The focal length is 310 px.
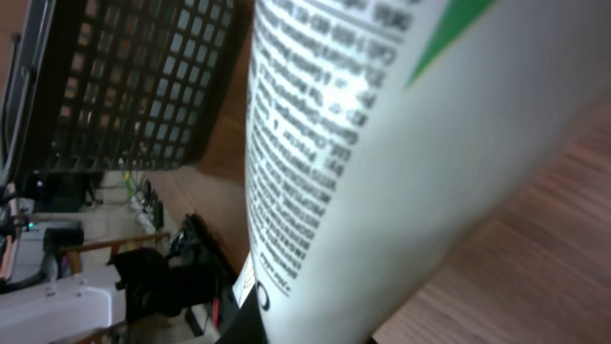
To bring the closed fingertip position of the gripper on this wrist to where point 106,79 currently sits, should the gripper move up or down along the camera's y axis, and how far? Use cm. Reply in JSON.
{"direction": "up", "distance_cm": 16.3}

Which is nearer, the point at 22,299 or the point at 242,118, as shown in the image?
the point at 22,299

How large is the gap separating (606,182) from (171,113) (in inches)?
21.49

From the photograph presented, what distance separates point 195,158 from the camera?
600 millimetres

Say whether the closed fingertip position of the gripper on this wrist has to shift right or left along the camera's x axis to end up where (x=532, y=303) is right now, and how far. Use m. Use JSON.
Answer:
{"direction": "right", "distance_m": 0.188}

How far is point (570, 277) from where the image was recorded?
23.8 cm

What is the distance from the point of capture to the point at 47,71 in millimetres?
378

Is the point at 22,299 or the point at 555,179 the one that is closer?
the point at 555,179

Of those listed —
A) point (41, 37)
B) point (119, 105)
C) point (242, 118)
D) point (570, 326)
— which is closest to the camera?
point (570, 326)

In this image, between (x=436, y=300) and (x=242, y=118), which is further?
(x=242, y=118)

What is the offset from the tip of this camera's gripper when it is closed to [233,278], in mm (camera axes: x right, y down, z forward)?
(-108, 134, 389)

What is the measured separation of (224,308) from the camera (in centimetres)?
46.4

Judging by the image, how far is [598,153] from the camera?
23.6cm

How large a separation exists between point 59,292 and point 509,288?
45.4 cm

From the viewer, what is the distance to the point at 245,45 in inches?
21.99

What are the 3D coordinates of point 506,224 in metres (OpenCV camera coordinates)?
(0.179, 0.047, 0.269)

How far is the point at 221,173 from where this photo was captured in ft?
1.845

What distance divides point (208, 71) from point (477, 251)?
480 millimetres

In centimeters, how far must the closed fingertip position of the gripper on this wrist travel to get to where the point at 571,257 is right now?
25.7

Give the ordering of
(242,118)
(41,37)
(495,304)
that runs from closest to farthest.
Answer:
(495,304), (41,37), (242,118)

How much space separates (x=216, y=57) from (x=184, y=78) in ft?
0.221

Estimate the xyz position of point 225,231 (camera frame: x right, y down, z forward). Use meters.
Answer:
(-0.132, 0.105, 0.531)

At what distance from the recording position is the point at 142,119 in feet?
1.610

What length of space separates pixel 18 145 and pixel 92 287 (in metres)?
0.210

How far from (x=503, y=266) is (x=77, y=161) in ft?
1.796

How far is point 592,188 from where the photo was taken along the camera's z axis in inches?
9.28

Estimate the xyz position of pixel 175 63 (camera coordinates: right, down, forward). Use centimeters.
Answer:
(-20.3, -17.0, 49.0)
